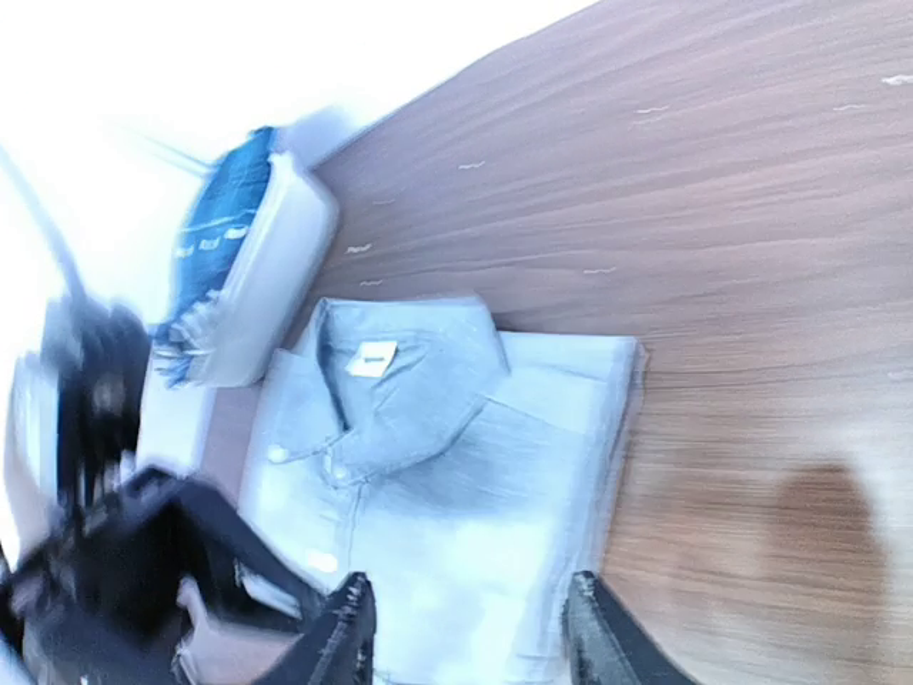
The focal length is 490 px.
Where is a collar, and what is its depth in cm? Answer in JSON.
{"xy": [438, 393], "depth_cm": 25.7}
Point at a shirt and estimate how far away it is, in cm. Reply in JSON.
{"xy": [432, 455], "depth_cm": 25.6}
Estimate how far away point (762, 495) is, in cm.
14.6
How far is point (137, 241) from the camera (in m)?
0.631
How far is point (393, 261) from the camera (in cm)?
37.3
